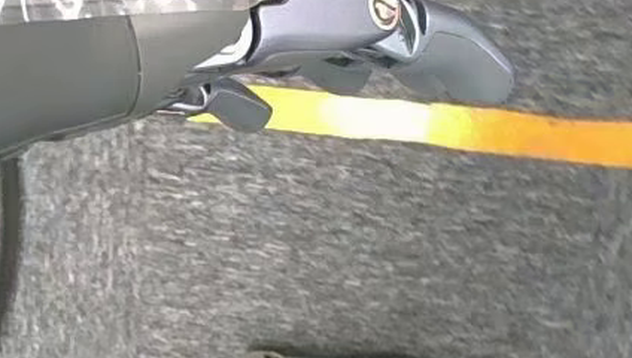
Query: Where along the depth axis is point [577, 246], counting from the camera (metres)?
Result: 0.372 meters
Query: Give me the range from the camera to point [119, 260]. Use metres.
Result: 0.434 meters
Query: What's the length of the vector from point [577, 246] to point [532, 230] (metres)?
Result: 0.028 meters
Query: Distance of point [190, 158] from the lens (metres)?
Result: 0.414 meters
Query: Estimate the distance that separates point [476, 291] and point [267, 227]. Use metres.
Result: 0.136 meters
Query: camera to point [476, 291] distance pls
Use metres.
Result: 0.388 meters
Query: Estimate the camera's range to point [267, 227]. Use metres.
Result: 0.410 meters
